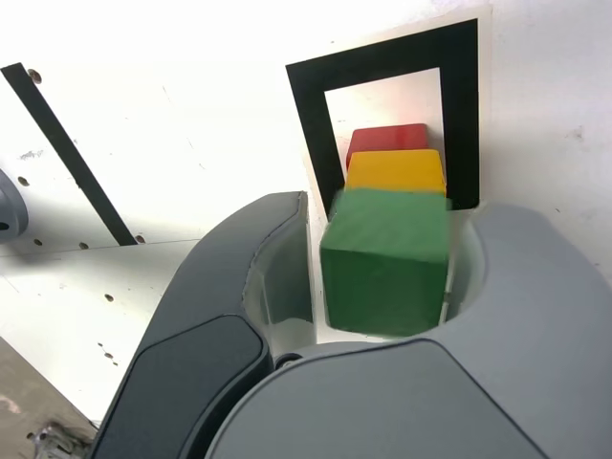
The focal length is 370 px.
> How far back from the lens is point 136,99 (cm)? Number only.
23.7
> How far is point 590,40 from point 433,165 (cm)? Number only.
9.6
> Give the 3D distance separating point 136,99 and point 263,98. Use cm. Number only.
8.6
